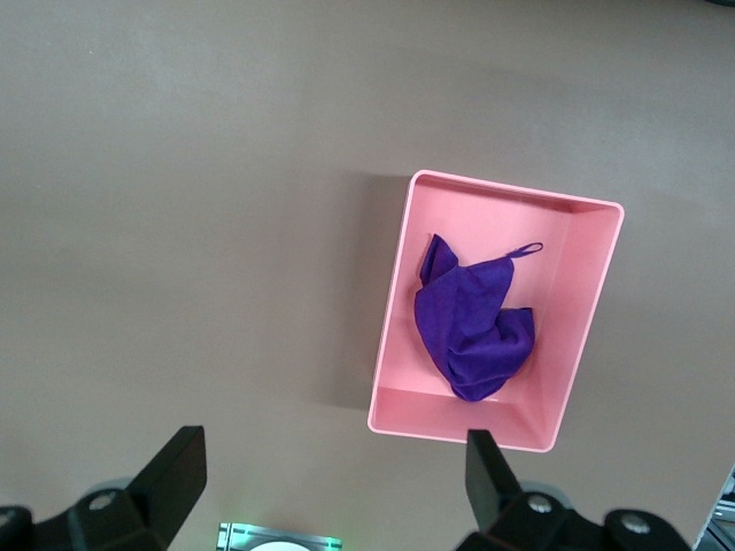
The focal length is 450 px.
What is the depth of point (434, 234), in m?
0.581
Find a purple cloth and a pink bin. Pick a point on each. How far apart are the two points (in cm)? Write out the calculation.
Purple cloth: pixel (478, 343), depth: about 59.2 cm
Pink bin: pixel (486, 218), depth: about 58.4 cm
Gap across the image: about 16.6 cm
Depth gap = 59.2 - 58.4 = 0.8 cm
Total distance = sqrt(gap across the image^2 + depth gap^2) = sqrt(16.6^2 + 0.8^2) = 16.6 cm
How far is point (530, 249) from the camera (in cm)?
59.5
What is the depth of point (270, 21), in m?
0.517
